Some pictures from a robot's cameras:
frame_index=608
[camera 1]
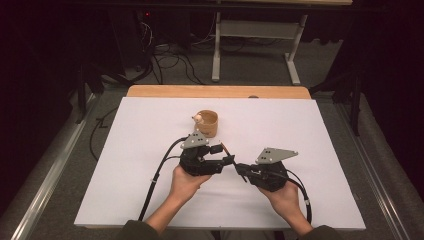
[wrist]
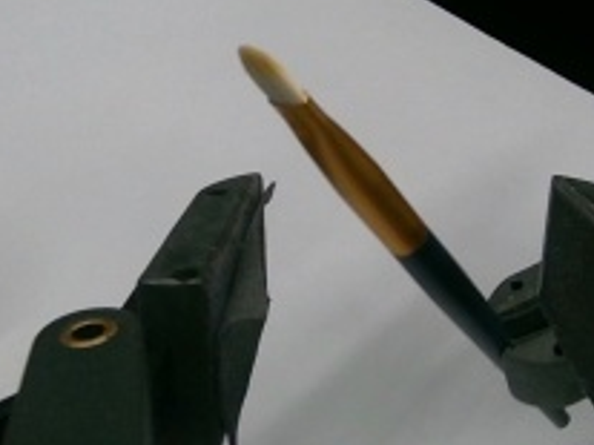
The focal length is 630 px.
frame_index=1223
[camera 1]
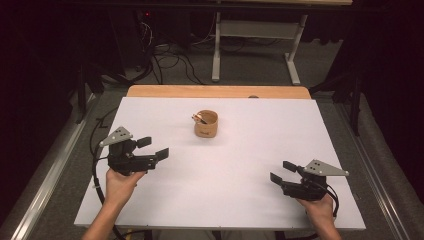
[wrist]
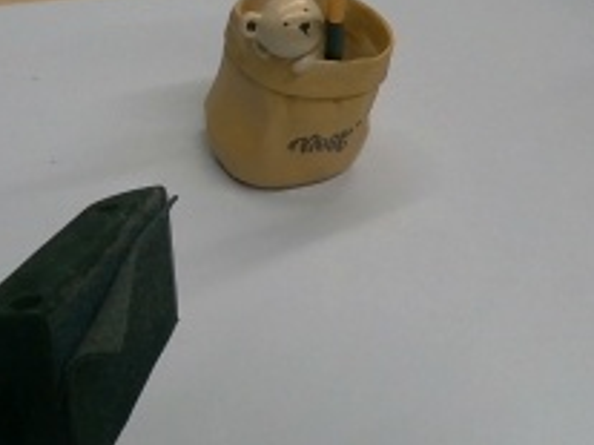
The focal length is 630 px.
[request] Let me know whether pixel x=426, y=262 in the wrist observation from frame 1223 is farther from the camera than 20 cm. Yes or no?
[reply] Yes
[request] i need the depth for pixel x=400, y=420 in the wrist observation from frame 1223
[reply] 24.9 cm
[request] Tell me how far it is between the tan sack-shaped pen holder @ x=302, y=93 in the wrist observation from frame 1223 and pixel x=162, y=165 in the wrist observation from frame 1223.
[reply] 8.7 cm
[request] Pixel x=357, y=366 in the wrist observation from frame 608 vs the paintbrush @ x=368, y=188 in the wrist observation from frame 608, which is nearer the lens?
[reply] The paintbrush @ x=368, y=188 in the wrist observation from frame 608
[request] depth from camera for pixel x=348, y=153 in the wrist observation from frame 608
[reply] 9.2 cm
